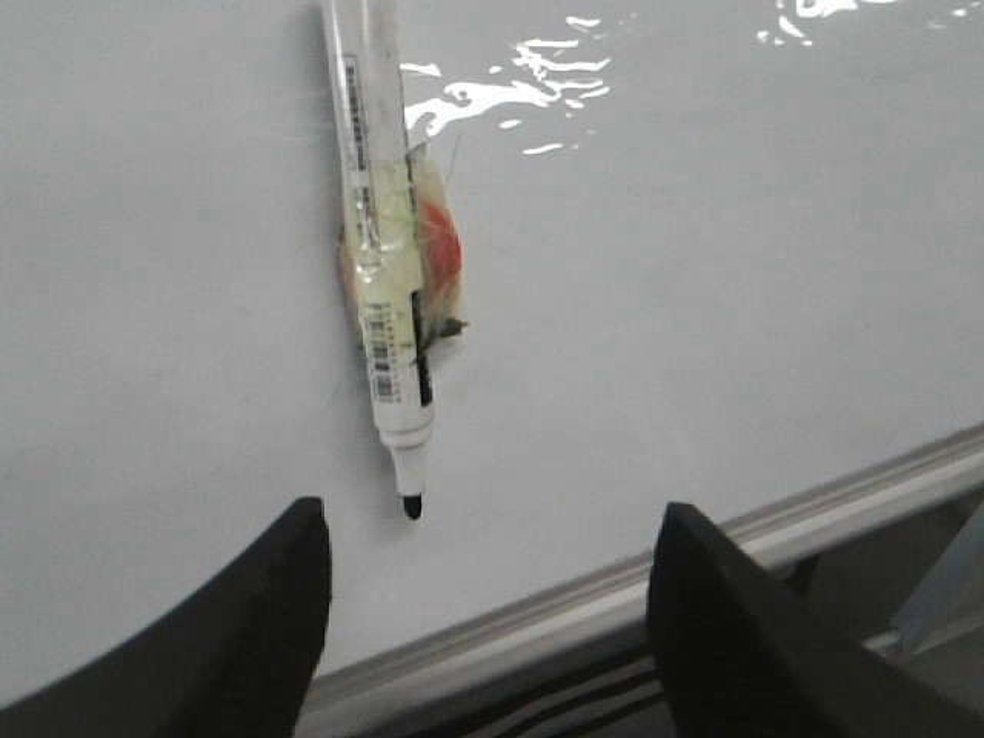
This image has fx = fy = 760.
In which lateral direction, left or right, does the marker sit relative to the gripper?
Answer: My answer: left.
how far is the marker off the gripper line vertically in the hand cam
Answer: About 2.5 centimeters up.
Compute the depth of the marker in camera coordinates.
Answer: About 18.2 centimeters from the camera.
